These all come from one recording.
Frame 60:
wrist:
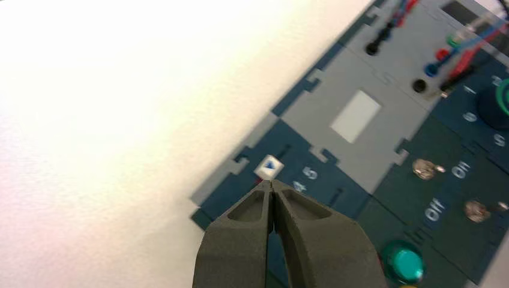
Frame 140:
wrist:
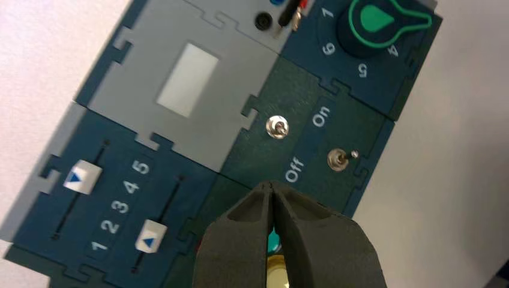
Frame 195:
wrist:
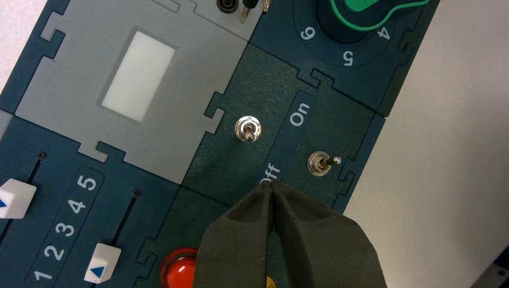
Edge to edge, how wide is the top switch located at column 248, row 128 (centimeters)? 1.7cm
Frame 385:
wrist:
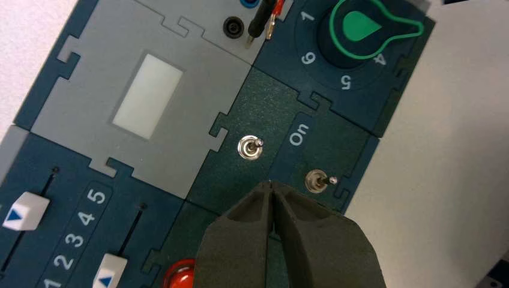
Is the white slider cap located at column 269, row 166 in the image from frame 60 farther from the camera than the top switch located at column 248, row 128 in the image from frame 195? Yes
